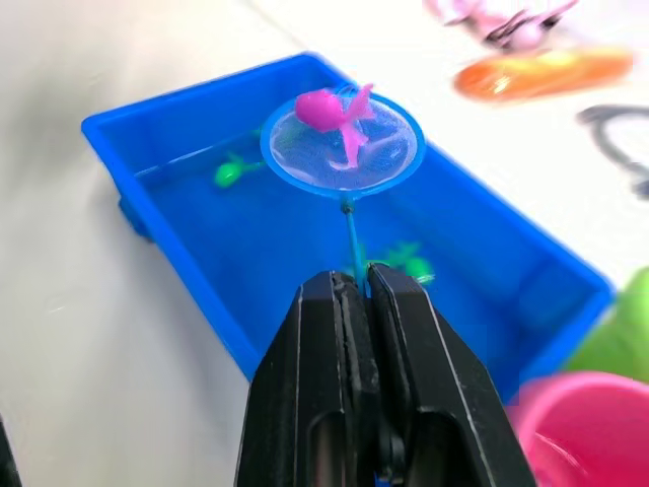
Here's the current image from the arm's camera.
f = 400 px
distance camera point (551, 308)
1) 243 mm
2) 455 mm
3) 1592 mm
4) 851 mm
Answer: 1) 243 mm
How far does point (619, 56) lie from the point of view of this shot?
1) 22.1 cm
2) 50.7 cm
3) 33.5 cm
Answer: 2) 50.7 cm
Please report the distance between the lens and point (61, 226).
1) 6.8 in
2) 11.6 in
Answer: 2) 11.6 in
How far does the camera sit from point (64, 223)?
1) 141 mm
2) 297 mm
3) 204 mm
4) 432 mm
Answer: 2) 297 mm
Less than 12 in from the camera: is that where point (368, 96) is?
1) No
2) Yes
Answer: 2) Yes
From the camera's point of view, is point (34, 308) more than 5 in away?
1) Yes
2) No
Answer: 1) Yes
